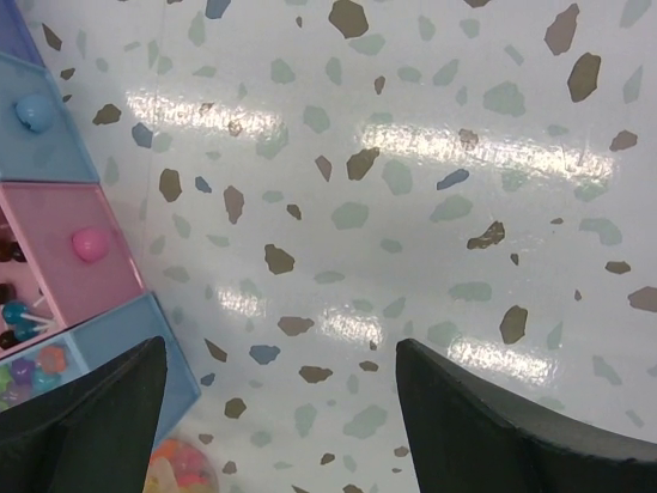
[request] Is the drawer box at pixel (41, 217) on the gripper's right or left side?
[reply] left
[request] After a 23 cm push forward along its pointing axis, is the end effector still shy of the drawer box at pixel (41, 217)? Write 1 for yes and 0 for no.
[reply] 0
